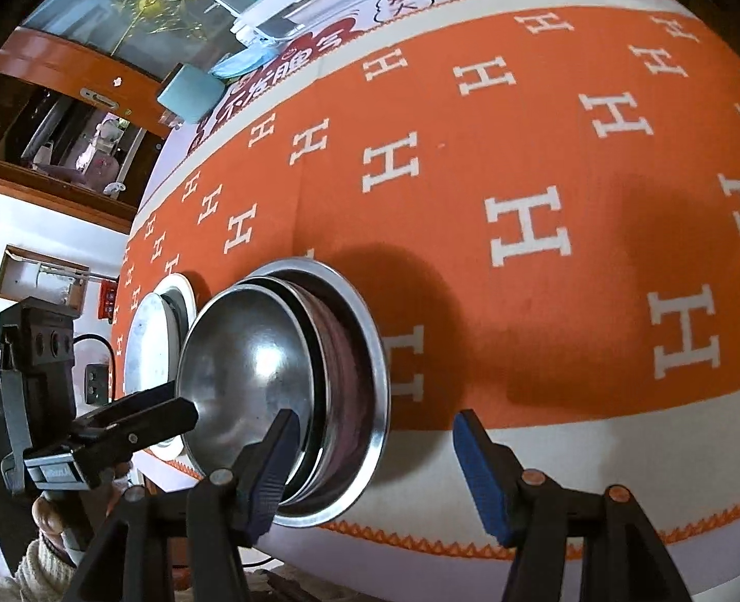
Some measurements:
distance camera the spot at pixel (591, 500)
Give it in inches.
around 2.3 in
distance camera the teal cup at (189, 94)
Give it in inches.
around 18.0 in
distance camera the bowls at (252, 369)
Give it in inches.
around 6.5 in
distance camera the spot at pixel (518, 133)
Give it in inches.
around 6.8 in
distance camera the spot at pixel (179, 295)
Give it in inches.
around 12.5 in
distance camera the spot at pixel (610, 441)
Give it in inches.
around 4.3 in
